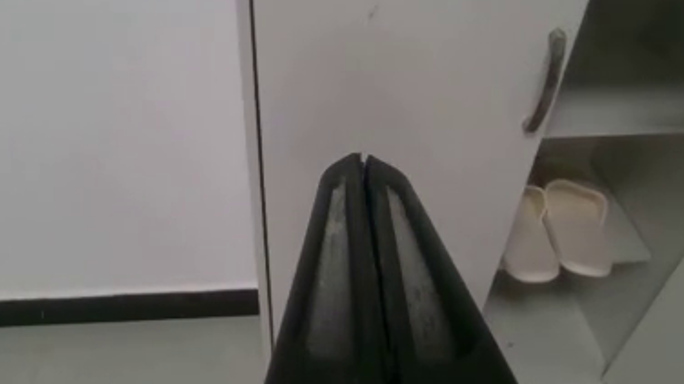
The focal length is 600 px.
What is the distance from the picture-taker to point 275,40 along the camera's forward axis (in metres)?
0.398

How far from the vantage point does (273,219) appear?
0.511 meters

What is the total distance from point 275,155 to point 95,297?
0.639 metres

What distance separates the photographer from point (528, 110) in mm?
477

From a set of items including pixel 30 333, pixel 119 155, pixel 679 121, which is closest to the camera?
pixel 679 121

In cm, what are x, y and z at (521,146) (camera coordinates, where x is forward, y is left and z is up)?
(50.2, -14.8, 3.7)

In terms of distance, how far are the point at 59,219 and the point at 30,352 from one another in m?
0.267

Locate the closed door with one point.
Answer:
(408, 68)

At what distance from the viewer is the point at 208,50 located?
27.35 inches

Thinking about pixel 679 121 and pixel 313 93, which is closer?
pixel 313 93

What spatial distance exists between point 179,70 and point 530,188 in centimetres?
45.1

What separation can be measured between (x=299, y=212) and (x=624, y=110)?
1.155 feet

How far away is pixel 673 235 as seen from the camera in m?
0.703

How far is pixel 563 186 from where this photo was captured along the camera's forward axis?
779 mm

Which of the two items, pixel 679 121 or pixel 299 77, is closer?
pixel 299 77

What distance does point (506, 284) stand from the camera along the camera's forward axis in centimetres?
94.1

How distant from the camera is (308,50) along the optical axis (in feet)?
1.333

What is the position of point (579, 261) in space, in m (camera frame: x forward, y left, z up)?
(0.716, -0.279, -0.082)

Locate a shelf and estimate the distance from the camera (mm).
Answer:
(633, 113), 613 mm
